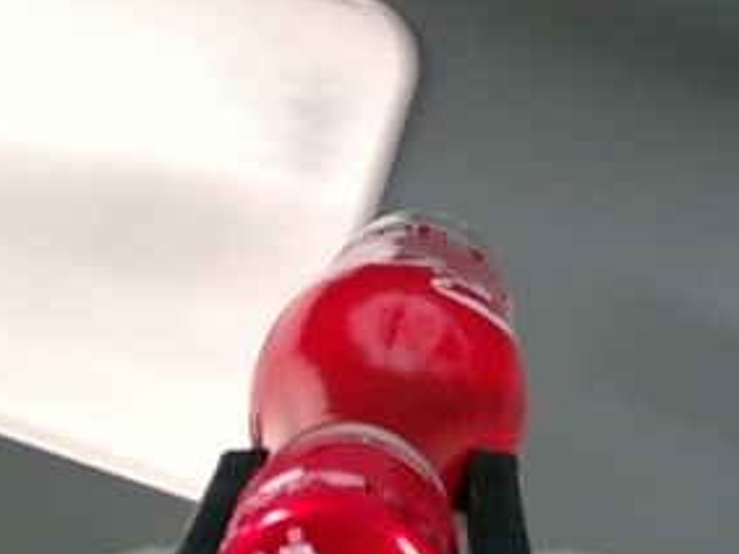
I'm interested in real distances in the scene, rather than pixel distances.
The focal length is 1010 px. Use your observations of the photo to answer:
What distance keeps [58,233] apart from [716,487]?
0.35m

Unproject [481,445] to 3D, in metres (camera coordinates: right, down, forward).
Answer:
(0.018, 0.026, 0.159)

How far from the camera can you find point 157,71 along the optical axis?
1.598 ft

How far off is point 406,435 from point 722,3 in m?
0.38

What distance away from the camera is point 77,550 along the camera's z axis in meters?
0.54

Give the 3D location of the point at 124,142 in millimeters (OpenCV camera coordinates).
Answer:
(-120, -67, 496)

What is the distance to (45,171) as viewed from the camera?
0.50m

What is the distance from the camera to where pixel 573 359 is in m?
0.49

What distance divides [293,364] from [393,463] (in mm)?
48

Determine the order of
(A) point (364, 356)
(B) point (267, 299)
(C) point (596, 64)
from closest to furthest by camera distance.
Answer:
(A) point (364, 356) < (C) point (596, 64) < (B) point (267, 299)

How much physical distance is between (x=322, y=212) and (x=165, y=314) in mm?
94

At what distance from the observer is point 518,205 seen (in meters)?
0.48

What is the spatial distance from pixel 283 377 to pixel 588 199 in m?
0.34

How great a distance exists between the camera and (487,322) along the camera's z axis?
6.80 inches

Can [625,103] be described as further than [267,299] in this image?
No

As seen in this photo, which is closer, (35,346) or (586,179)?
(586,179)

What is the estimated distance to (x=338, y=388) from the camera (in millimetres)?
156

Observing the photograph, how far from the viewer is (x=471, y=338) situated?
166 mm

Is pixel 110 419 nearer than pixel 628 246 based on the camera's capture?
No

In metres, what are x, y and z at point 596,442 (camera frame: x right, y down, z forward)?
(0.112, 0.081, 0.503)

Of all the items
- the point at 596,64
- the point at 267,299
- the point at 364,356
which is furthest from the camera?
the point at 267,299

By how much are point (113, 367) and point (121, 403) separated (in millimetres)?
19

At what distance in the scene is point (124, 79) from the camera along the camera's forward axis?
490 mm
